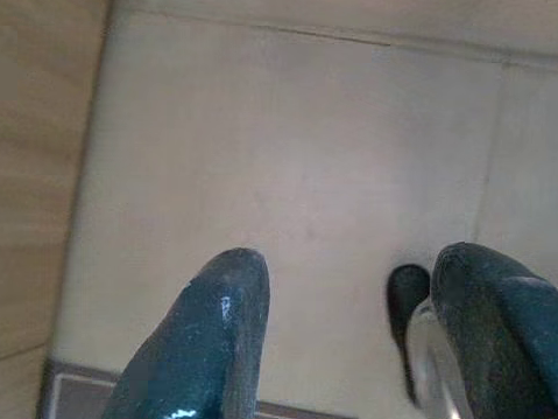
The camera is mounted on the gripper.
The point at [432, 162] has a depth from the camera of 62.8 centimetres.
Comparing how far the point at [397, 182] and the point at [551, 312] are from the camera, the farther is the point at [397, 182].
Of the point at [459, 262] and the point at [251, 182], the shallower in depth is the point at [459, 262].
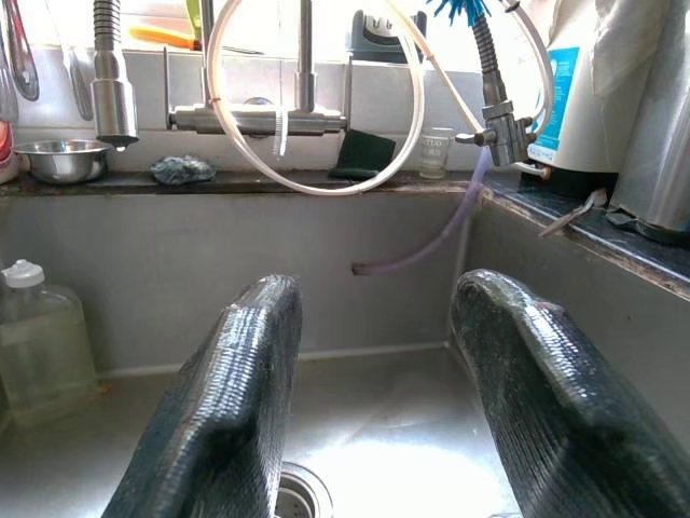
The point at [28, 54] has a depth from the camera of 42.0 centimetres.
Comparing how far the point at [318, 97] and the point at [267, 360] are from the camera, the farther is the point at [318, 97].
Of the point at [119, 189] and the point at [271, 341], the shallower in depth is the point at [271, 341].
